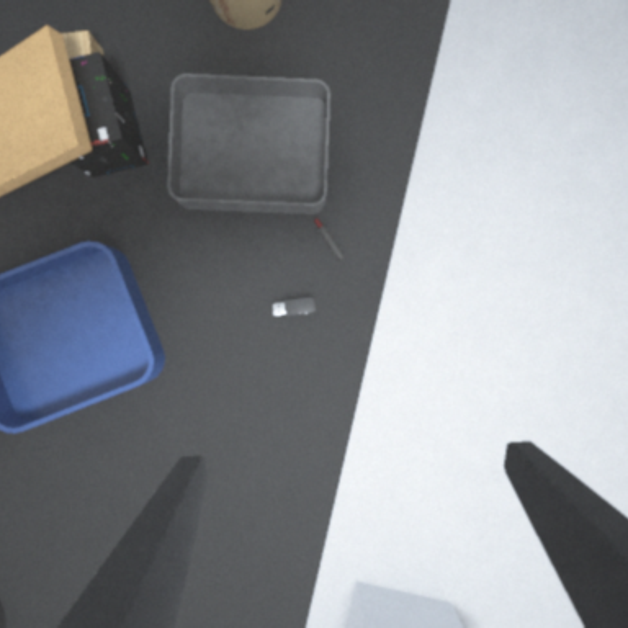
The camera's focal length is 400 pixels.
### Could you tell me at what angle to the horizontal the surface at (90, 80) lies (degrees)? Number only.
0

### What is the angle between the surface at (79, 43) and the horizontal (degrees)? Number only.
1

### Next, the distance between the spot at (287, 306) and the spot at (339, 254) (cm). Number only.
7.7

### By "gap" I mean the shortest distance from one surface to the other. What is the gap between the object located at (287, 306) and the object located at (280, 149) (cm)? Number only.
8.8

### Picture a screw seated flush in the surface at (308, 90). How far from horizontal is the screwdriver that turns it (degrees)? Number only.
3

